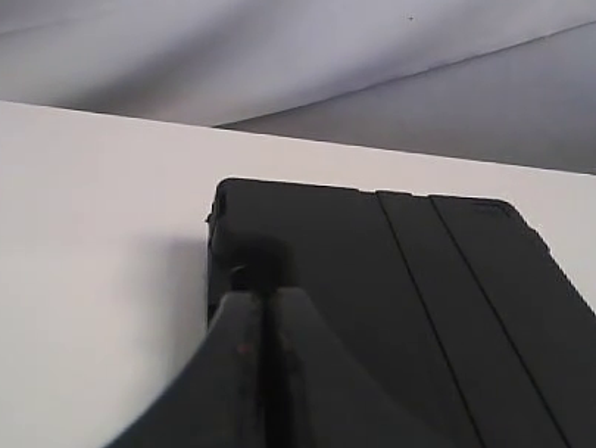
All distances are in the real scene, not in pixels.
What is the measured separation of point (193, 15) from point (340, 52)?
0.632ft

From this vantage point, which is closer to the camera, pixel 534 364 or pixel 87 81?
pixel 534 364

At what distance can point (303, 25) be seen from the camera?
90.1 centimetres

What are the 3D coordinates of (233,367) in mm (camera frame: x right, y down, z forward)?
(-8, 18, 91)

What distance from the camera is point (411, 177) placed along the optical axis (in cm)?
66.7

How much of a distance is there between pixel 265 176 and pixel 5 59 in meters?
0.474

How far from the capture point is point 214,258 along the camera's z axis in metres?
0.446

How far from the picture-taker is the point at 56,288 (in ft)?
1.485

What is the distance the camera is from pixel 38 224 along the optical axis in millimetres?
513

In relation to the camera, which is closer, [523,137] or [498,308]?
[498,308]

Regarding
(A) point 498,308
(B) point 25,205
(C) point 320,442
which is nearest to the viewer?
(C) point 320,442

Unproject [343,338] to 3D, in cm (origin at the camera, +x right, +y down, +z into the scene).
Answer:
(2.2, 5.7, 36.7)

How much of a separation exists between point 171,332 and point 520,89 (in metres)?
0.687

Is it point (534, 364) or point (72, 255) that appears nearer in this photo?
point (534, 364)

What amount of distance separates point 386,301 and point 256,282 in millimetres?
77

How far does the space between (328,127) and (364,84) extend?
0.075 meters

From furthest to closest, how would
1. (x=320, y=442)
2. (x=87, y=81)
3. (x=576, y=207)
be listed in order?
(x=87, y=81)
(x=576, y=207)
(x=320, y=442)

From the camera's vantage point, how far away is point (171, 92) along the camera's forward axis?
0.937 meters

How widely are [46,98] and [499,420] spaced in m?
0.775

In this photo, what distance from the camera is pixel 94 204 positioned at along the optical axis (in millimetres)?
548

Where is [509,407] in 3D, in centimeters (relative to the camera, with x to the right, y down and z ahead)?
(9.6, 8.3, 34.3)

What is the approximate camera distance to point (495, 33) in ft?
3.017

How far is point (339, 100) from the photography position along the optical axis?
957 mm
